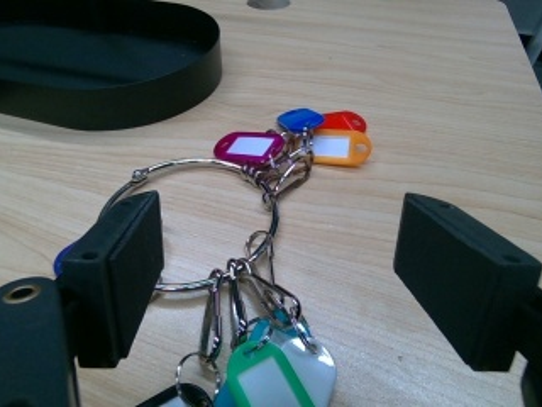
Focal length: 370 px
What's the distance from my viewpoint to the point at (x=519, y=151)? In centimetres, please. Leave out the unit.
22.8

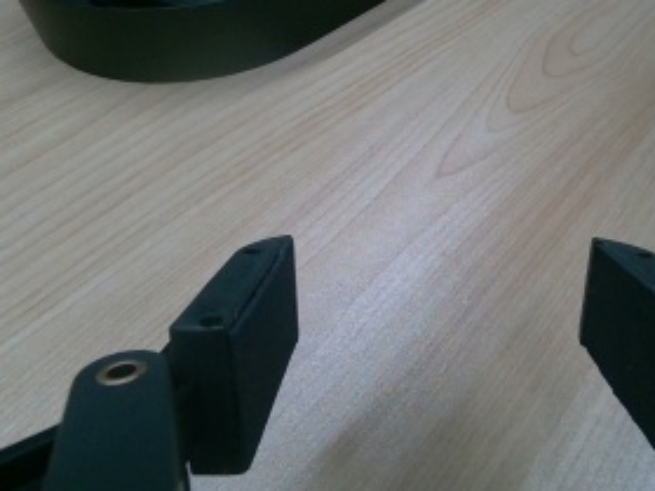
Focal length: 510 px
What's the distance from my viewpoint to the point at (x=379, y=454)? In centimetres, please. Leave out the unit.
11.7

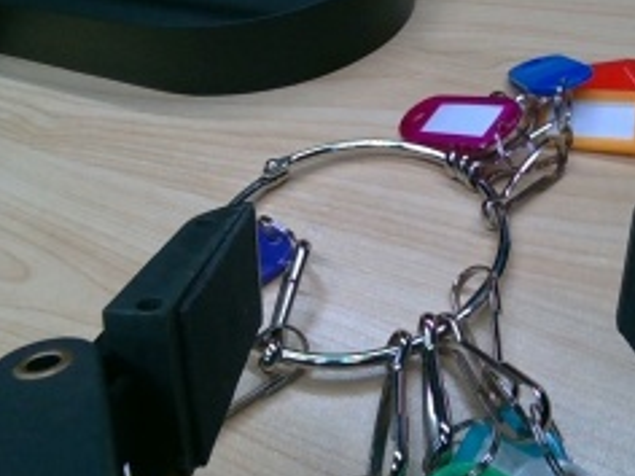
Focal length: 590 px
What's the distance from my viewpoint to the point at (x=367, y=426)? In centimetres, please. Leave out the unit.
13.4

